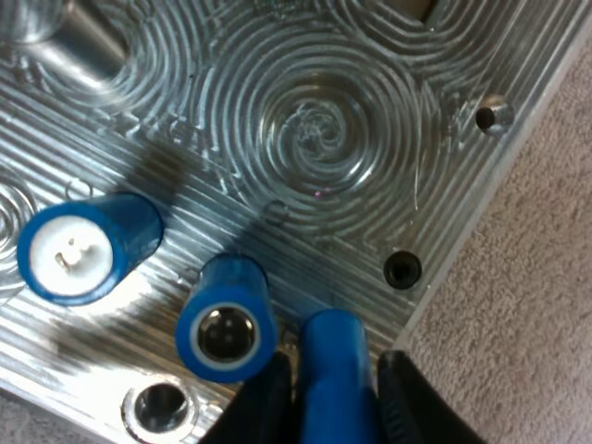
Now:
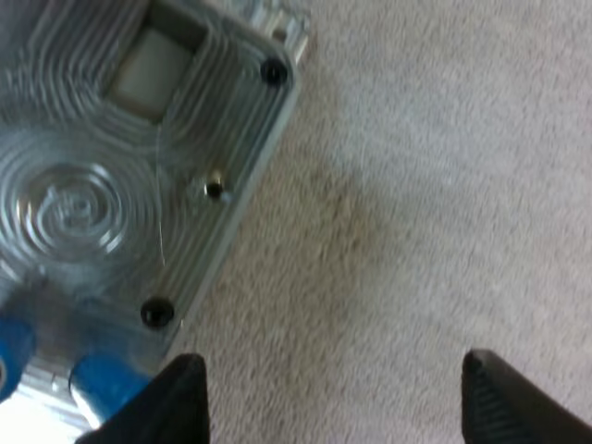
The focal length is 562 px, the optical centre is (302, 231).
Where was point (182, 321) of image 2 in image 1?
[429, 285]
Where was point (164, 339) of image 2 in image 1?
[407, 303]
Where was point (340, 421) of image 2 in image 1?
[568, 415]
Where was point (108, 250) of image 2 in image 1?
[355, 185]
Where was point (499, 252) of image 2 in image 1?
out of view
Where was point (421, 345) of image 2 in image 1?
out of view
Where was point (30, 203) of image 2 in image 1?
[274, 122]
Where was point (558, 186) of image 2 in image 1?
out of view
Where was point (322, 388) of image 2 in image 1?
[552, 374]
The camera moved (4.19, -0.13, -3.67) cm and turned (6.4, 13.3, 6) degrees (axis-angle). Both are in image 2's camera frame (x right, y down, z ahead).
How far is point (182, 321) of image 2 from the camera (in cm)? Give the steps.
In image 1: (429, 285)
Lens distortion: small
Corrected for the turn = (429, 285) rotated by (-6.4, -13.3, -6) degrees = (306, 340)
Parallax in x = 306 - 182 = 124 px
Pixels from centre = 306 - 302 = 4 px
Depth = (focal length × move right - pixels from centre × move ahead) / parallax = (562 × 4.19 - 4 × (-3.67)) / 124 = (2354.78 - (-14.68)) / 124 = 2369.46 / 124 = 19.1 cm
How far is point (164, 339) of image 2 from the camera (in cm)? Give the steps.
In image 1: (407, 303)
Lens distortion: small
Corrected for the turn = (407, 303) rotated by (-6.4, -13.3, -6) degrees = (286, 362)
Parallax in x = 286 - 164 = 122 px
Pixels from centre = 286 - 302 = -16 px
Depth = (focal length × move right - pixels from centre × move ahead) / parallax = (562 × 4.19 - (-16) × (-3.67)) / 122 = (2354.78 - 58.72) / 122 = 2296.06 / 122 = 18.8 cm
